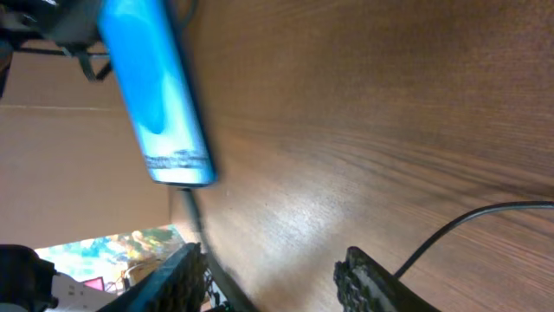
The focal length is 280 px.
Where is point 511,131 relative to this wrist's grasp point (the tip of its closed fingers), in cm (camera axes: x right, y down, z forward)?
(15.7, -5.1, 9.0)

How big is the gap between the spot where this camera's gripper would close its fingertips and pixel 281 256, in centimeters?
34.5

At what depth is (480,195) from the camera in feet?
0.66

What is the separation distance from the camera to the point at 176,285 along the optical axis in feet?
0.24

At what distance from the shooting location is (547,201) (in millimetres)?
173

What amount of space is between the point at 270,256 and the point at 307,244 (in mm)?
105

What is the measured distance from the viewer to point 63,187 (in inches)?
31.30

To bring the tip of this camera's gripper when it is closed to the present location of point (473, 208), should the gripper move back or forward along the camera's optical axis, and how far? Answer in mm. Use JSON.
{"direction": "forward", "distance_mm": 111}

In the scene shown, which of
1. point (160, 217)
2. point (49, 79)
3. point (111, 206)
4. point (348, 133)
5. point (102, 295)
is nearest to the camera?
point (348, 133)

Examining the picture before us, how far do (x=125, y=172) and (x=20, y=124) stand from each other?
0.924ft

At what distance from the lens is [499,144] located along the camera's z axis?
19.0cm

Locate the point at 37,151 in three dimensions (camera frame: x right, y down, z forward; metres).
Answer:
(-0.639, -0.010, 0.750)

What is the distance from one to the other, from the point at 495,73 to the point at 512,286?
14.6 centimetres

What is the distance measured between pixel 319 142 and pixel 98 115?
0.75 meters

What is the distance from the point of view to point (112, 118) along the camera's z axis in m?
0.83

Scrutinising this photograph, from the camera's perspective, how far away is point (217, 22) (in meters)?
0.55

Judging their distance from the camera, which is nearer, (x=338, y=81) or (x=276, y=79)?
(x=338, y=81)

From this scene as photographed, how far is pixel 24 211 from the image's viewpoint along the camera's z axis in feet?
2.47

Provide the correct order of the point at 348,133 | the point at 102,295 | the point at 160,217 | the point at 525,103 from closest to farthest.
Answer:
the point at 525,103
the point at 348,133
the point at 102,295
the point at 160,217

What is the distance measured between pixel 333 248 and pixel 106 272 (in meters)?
2.59

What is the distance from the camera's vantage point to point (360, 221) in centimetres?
29.4

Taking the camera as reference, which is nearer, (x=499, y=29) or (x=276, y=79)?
(x=499, y=29)

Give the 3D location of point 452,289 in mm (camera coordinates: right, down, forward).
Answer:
(142, 108, 222)

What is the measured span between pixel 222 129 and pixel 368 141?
35.1 cm

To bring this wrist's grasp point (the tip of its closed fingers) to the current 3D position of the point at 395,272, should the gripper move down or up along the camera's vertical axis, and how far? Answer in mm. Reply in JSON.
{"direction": "down", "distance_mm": 76}

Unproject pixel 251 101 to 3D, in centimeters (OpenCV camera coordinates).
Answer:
(-3.8, -8.7, 45.9)

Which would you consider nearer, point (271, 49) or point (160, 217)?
point (271, 49)
